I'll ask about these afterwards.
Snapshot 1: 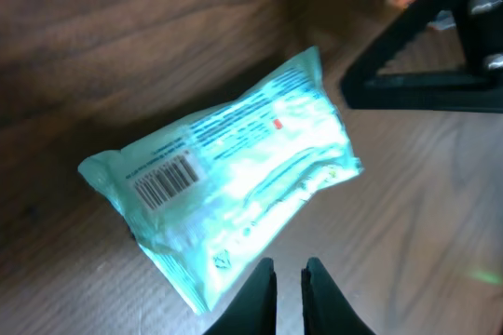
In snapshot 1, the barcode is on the left.
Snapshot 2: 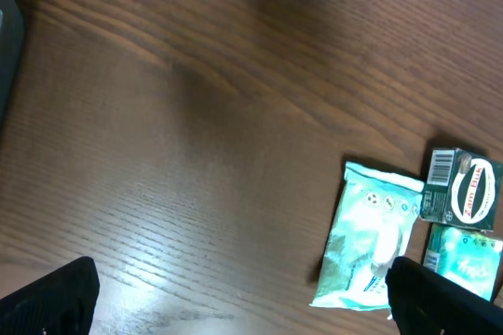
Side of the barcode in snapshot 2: right.
